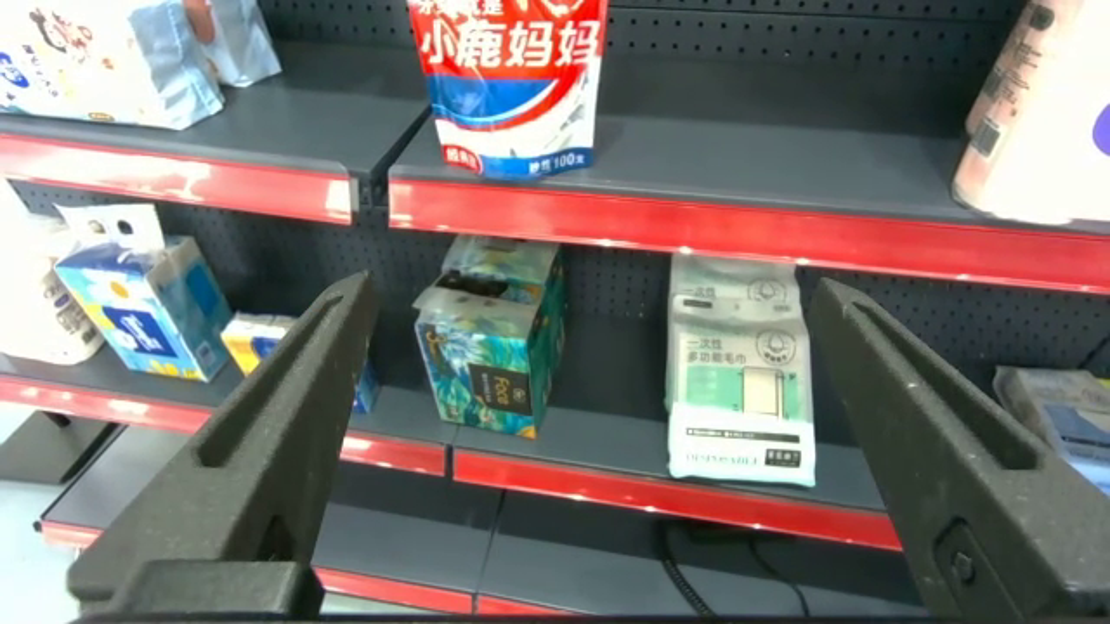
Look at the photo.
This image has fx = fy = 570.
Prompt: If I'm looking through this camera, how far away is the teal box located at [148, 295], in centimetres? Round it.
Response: Roughly 69 cm.

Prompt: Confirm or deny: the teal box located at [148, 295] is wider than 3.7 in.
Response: Yes

